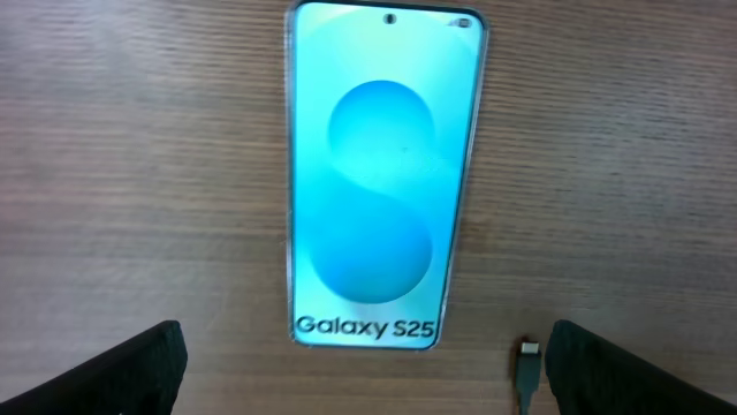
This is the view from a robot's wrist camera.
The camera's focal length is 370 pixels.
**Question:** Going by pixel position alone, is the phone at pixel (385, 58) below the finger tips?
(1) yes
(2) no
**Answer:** 2

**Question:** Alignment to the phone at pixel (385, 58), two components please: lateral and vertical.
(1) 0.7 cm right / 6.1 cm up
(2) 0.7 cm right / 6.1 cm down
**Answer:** 1

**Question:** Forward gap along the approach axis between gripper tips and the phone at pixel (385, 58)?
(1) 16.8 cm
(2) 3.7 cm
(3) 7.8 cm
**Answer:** 3

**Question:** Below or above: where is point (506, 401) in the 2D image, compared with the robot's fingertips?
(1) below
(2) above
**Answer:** 1

